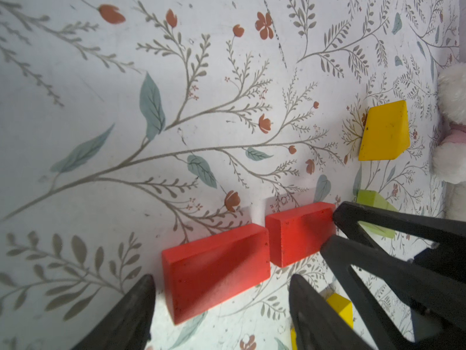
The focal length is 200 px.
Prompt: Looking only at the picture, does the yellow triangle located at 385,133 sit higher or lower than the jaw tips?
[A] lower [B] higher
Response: B

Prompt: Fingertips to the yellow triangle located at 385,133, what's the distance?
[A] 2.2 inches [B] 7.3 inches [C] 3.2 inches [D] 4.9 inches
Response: B

